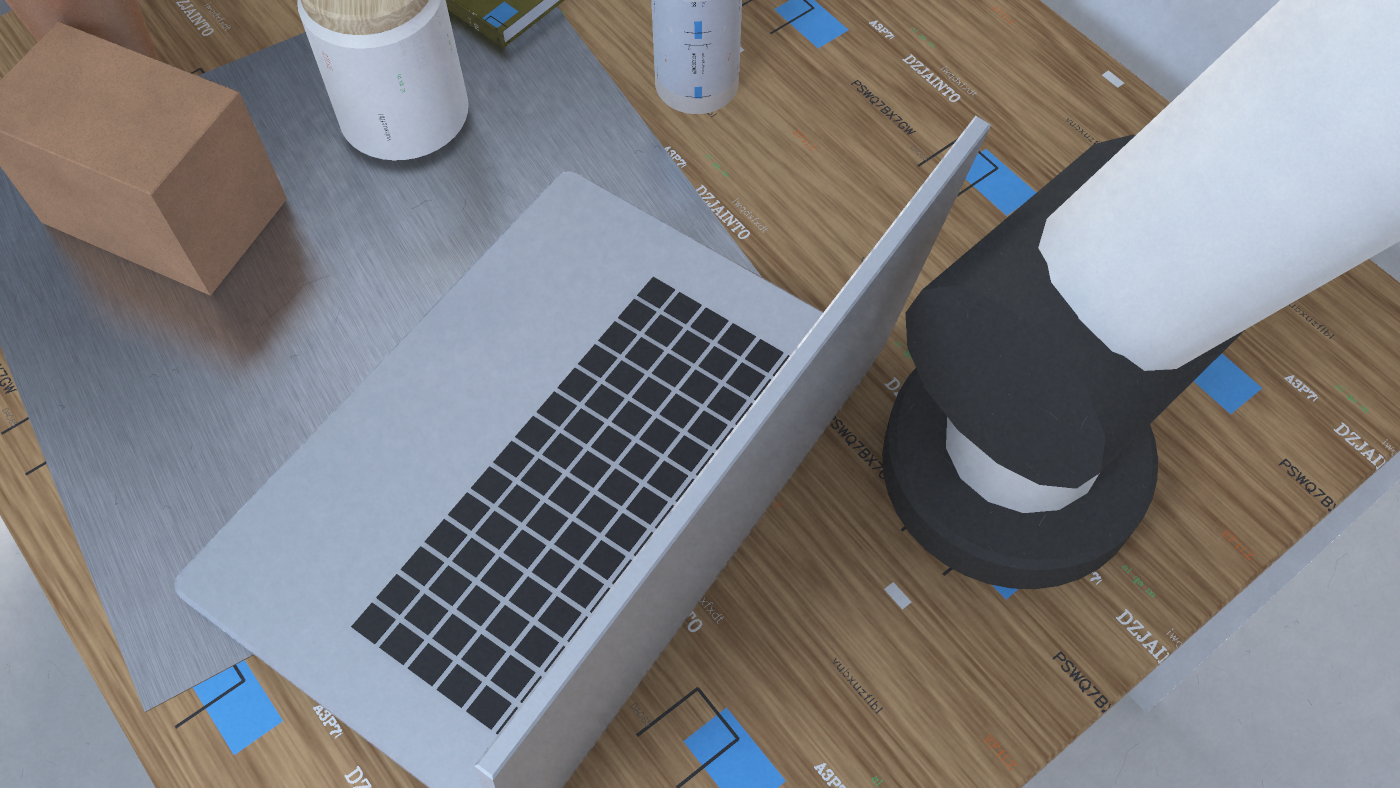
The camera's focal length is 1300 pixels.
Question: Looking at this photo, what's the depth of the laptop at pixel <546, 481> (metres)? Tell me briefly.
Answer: Maybe 0.700 m.

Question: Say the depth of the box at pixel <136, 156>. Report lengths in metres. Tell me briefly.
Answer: 0.702 m, roughly.

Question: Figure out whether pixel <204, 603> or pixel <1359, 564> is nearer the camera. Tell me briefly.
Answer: Pixel <204, 603>, it seems.

